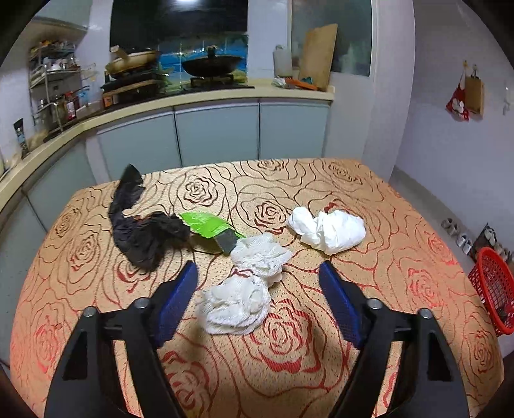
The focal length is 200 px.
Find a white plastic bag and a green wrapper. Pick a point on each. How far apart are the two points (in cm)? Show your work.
White plastic bag: pixel (327, 230), depth: about 18.4 cm
Green wrapper: pixel (209, 225), depth: about 18.2 cm
Offset across the image: about 11.3 cm
Depth offset = 18.4 - 18.2 = 0.2 cm
Total distance = sqrt(offset across the image^2 + depth offset^2) = sqrt(11.3^2 + 0.2^2) = 11.3 cm
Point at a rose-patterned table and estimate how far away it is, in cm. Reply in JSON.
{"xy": [289, 369], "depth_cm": 11.2}
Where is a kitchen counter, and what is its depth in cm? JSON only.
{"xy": [205, 96], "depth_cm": 67.6}
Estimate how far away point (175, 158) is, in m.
0.79
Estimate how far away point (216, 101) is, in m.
0.71
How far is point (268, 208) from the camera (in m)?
0.26
